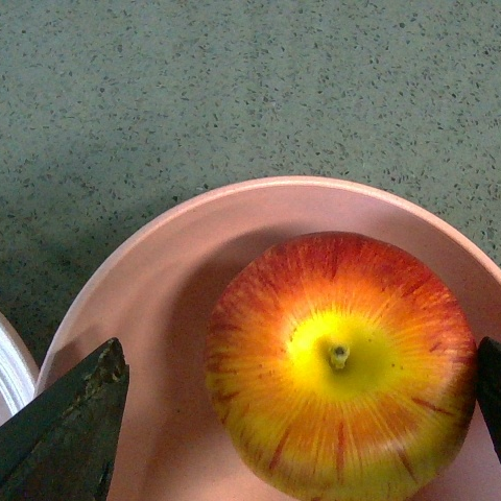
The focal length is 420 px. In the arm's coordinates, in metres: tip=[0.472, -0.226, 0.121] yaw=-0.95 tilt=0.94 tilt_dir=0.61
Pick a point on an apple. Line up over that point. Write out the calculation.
Apple: pixel (341, 365)
Going straight down, the gripper lands at: (291, 344)
Offset right in the picture ≈ 0.010 m
Offset up in the picture ≈ -0.007 m
Picture right, in the arm's axes = (cos(yaw), sin(yaw)) = (cos(-0.95), sin(-0.95)) = (0.582, -0.813)
Picture up, in the arm's axes = (-sin(yaw), cos(yaw)) = (0.813, 0.582)
Move = offset right · picture right + offset up · picture up = 0.010 · (0.582, -0.813) + (-0.007) · (0.813, 0.582) = (0.000, -0.012) m
Target = tip + move = (0.472, -0.226) + (0.000, -0.012) = (0.472, -0.238) m
Length of the move = √(0.000² + (-0.012)²) = 0.012 m
Lined up before the move (within 0.02 m)? 0.012 < 0.02, so yes
